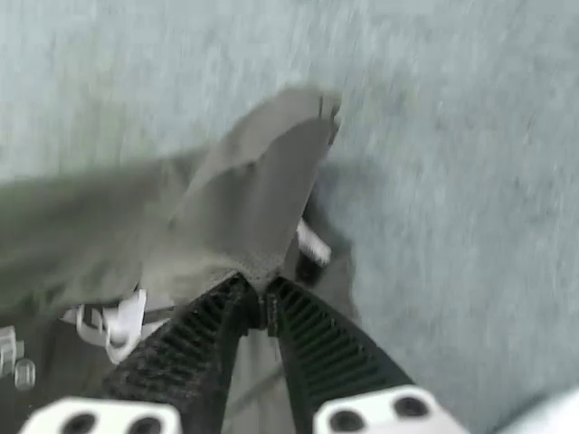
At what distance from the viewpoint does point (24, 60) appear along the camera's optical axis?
0.276 meters

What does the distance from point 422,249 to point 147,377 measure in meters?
0.237

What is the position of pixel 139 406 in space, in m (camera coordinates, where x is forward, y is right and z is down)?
(0.074, -0.026, 0.035)

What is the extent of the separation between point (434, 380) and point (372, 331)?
5.6 centimetres

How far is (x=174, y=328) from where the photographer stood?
98 millimetres

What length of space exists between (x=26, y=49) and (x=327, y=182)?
0.724 ft

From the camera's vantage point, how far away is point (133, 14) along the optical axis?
0.893 ft

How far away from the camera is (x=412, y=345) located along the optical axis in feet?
0.945

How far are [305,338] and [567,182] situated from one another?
270 millimetres

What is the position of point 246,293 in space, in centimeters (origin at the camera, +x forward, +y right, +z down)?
(12.1, -1.1, 2.4)

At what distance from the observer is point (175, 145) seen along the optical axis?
279 millimetres

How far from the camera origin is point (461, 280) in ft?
0.943

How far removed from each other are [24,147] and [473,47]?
31.1cm

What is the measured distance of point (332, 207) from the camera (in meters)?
0.282

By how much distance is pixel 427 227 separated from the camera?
0.284m

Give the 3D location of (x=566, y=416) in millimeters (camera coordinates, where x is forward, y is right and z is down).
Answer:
(289, 201, 147)

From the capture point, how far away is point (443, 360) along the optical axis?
289 mm

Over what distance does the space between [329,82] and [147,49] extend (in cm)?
12.4
